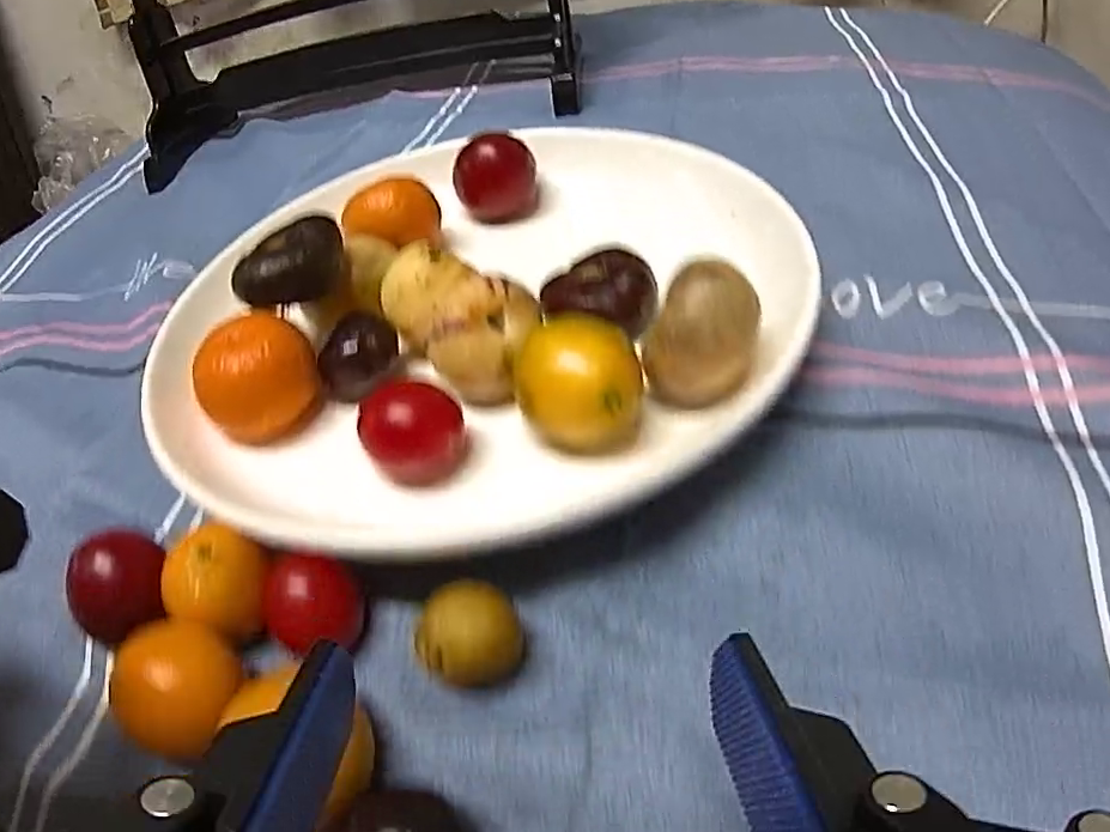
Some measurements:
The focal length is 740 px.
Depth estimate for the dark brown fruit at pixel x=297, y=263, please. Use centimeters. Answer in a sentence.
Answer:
The z-distance from the camera to the dark brown fruit at pixel x=297, y=263 is 24.4 cm.
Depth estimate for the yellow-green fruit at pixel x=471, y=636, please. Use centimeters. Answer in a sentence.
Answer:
The z-distance from the camera to the yellow-green fruit at pixel x=471, y=636 is 17.2 cm.
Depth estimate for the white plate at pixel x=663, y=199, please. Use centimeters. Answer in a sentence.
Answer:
The z-distance from the camera to the white plate at pixel x=663, y=199 is 31.1 cm.
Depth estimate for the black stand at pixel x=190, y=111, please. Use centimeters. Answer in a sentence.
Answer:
The z-distance from the camera to the black stand at pixel x=190, y=111 is 53.8 cm.
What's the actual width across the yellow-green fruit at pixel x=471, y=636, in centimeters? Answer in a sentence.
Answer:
The true width of the yellow-green fruit at pixel x=471, y=636 is 2.7 cm.
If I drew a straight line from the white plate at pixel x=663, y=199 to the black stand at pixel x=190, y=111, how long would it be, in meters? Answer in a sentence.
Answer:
In the real scene, the white plate at pixel x=663, y=199 and the black stand at pixel x=190, y=111 are separated by 0.464 m, point to point.
